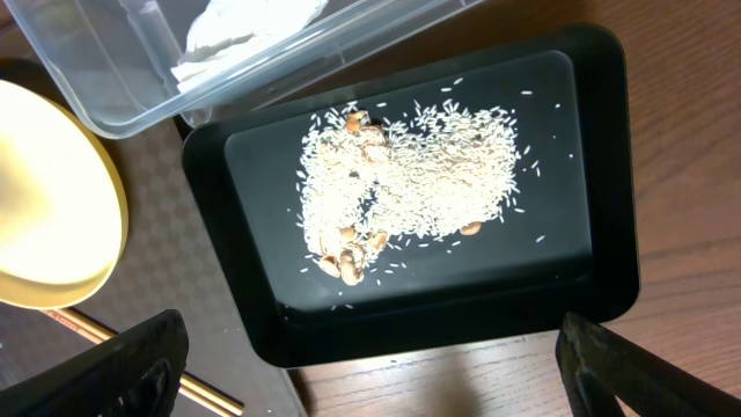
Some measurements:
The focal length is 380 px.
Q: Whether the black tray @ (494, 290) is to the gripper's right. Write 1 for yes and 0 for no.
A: 1
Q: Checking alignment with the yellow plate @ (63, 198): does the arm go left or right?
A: left
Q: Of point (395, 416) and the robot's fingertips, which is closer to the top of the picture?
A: the robot's fingertips
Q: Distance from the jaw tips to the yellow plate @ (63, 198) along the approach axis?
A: roughly 20.7 cm
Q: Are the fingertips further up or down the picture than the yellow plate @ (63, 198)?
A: down
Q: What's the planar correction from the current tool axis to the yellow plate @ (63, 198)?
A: 25.1 cm left; 4.9 cm down
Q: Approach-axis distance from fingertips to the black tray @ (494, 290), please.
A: roughly 16.7 cm
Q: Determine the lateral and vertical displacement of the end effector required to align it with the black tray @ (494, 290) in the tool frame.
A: 9.8 cm right; 10.9 cm down
